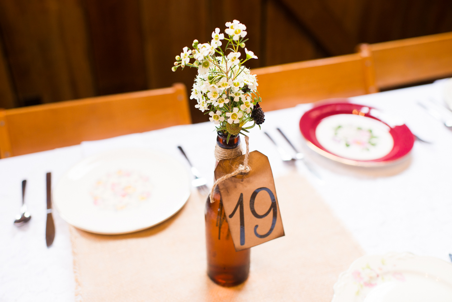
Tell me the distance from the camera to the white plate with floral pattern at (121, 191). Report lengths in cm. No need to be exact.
94 centimetres
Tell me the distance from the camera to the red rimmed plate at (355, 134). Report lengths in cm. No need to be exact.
111 centimetres
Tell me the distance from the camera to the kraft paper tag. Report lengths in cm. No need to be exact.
72 centimetres
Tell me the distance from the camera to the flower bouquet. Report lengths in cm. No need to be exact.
65 centimetres
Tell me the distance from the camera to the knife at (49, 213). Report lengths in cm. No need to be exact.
90 centimetres
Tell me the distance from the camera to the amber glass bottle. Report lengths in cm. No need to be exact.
75 centimetres
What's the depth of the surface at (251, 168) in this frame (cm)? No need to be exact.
71 centimetres
